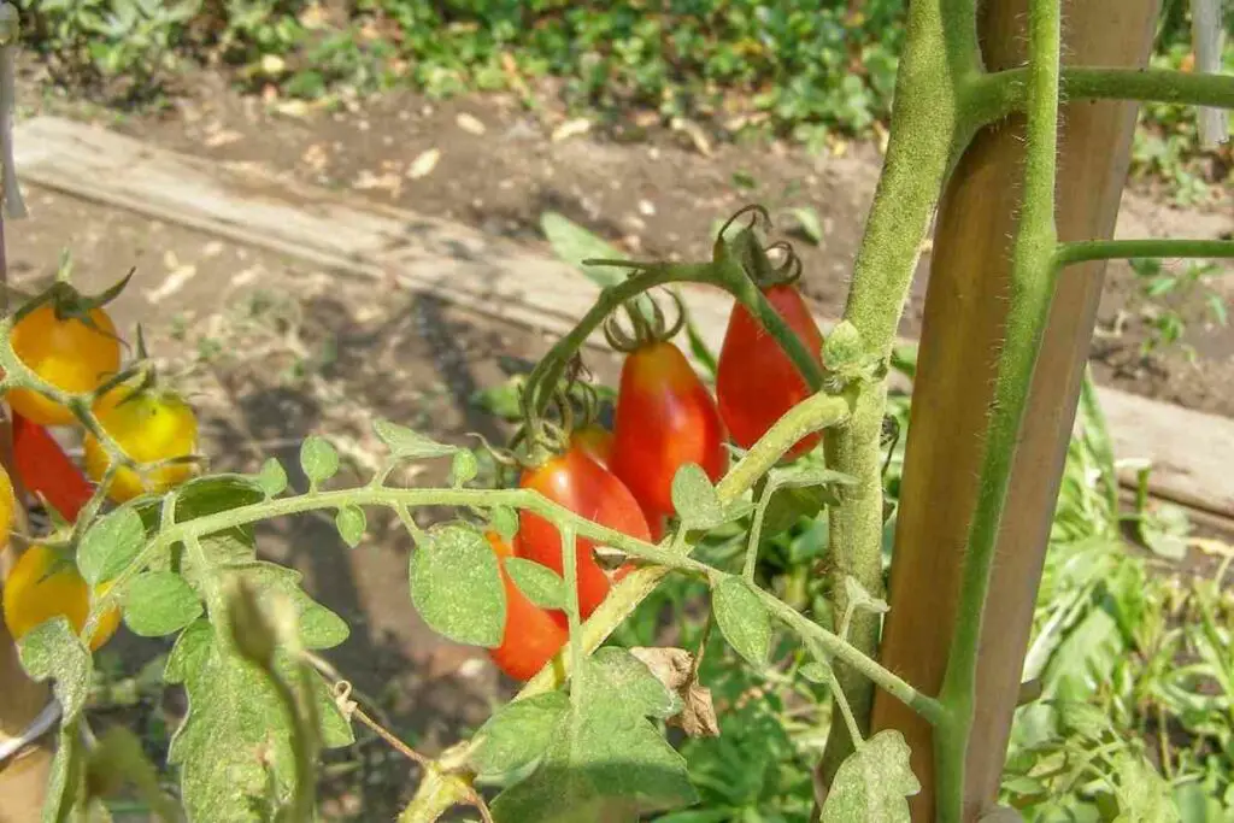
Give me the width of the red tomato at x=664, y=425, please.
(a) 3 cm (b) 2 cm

(a) 3 cm

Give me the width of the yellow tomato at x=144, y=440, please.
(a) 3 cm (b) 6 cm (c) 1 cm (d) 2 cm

(a) 3 cm

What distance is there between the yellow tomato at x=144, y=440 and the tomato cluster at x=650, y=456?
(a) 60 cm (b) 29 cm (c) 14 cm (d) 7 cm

(c) 14 cm

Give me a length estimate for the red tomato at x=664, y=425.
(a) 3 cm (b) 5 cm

(b) 5 cm

